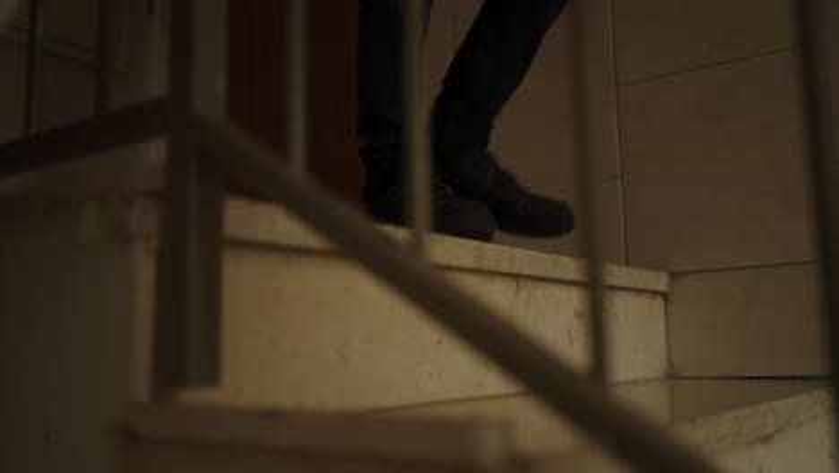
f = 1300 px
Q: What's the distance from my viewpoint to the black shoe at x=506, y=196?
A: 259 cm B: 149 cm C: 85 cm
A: A
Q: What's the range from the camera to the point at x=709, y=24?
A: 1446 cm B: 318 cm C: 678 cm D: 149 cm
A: B
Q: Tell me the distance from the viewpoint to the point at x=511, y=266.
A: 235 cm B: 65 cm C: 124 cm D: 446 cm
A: A
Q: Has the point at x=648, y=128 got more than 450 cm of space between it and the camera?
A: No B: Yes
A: A
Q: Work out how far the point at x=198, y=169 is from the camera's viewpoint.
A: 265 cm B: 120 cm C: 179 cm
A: C
